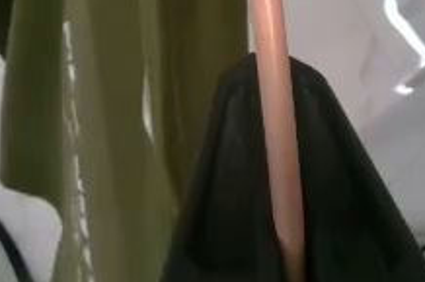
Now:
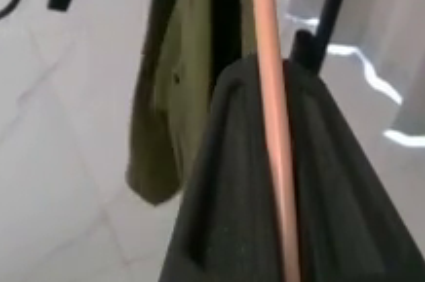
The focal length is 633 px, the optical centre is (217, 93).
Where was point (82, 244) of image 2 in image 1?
out of view
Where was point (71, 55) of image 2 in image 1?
out of view
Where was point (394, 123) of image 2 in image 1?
out of view
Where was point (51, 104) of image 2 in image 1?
out of view
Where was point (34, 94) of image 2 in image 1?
out of view
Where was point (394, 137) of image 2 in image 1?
out of view
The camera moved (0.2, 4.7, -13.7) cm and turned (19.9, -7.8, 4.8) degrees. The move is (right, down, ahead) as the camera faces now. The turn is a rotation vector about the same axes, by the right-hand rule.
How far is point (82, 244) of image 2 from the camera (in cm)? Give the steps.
Match in image 1: out of view, so can't triangulate
Depth ≈ 141.6 cm
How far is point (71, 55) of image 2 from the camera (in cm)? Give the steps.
Match in image 1: out of view, so can't triangulate
Depth ≈ 184.1 cm
